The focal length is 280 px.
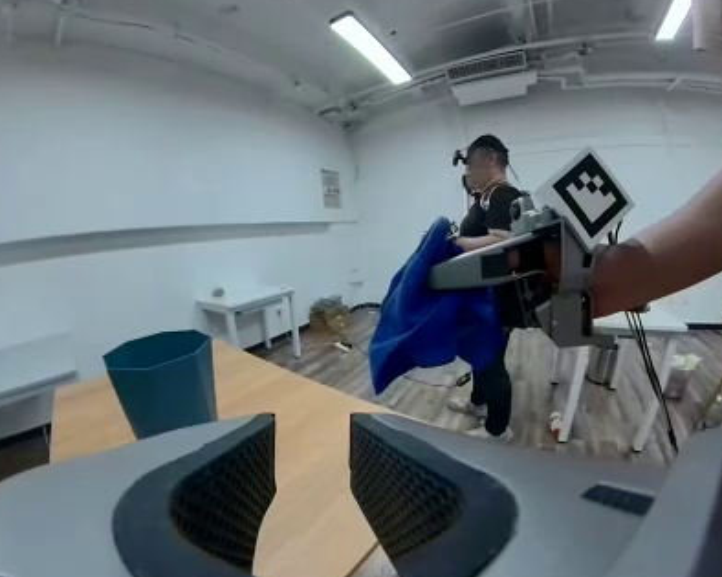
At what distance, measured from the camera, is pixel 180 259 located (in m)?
2.244

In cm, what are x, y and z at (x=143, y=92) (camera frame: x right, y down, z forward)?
(-186.0, -177.5, 167.4)

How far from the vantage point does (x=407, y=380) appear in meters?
2.399

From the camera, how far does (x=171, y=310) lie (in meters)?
2.194

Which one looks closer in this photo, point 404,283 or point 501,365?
point 404,283

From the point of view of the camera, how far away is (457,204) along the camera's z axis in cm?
381.0

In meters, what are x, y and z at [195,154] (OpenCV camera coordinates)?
(-1.564, -1.310, 2.209)

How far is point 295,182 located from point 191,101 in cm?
160.5

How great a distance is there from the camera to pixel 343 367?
267.8 centimetres

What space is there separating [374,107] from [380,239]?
6.936ft

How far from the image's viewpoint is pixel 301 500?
1.515ft

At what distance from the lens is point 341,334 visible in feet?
11.798

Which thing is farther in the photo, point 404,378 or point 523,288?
point 404,378

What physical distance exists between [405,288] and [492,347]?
4.42 inches

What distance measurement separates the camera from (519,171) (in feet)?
10.964

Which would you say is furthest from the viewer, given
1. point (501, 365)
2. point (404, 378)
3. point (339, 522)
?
point (404, 378)

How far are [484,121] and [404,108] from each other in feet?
4.064

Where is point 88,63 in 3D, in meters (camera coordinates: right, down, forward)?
(-2.140, -1.890, 1.197)

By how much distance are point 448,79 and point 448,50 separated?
1.849 feet

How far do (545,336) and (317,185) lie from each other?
3.509 metres

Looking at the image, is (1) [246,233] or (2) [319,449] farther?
(1) [246,233]

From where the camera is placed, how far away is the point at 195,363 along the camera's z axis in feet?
1.494

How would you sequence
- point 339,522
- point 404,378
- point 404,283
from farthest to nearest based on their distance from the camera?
point 404,378
point 339,522
point 404,283
